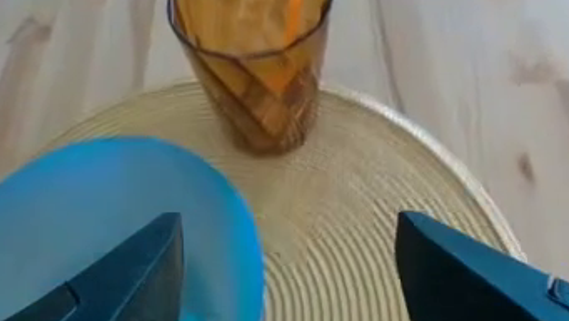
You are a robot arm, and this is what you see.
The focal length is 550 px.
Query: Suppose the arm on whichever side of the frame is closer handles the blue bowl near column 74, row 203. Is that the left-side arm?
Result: Yes
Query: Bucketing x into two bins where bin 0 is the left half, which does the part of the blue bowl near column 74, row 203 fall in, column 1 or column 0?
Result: Column 0
